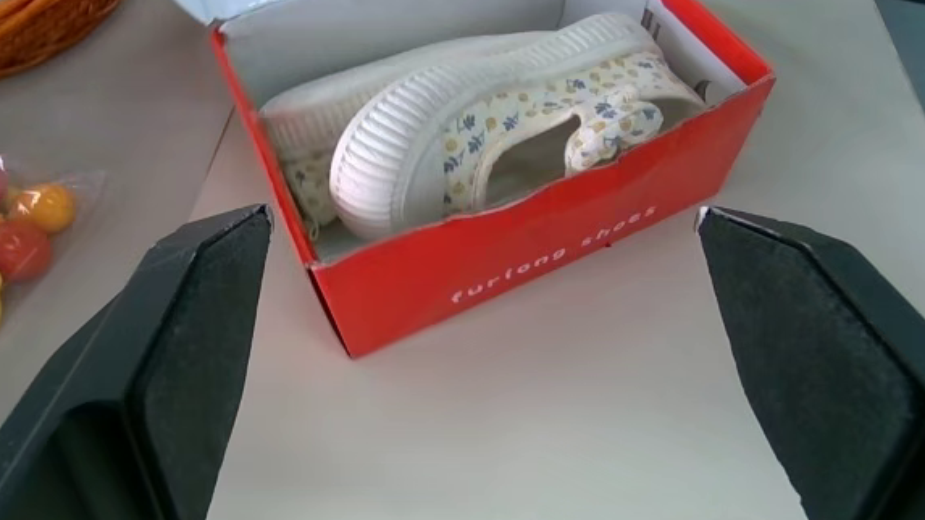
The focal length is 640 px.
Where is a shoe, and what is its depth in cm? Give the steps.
Pixel: (431, 150)
Opposite edges: (332, 176), (669, 69)
Apparent span = sqrt((669 - 332)^2 + (176 - 69)^2) = 354 px
True span: about 14.6 cm
Distance from the camera = focal length * true span / apparent span = 640 * 14.6 / 354 = 26.4 cm
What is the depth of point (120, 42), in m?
0.410
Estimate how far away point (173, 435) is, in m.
0.065
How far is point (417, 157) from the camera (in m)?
0.238
